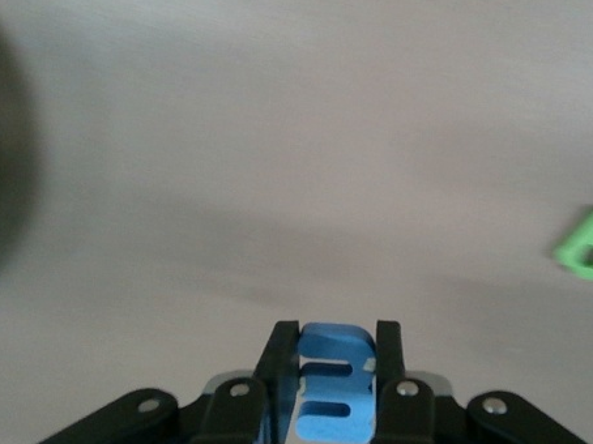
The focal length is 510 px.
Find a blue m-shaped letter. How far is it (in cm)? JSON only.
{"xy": [335, 384], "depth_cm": 15.1}
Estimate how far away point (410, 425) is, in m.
0.10
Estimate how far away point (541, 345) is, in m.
0.26
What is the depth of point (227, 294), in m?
0.26
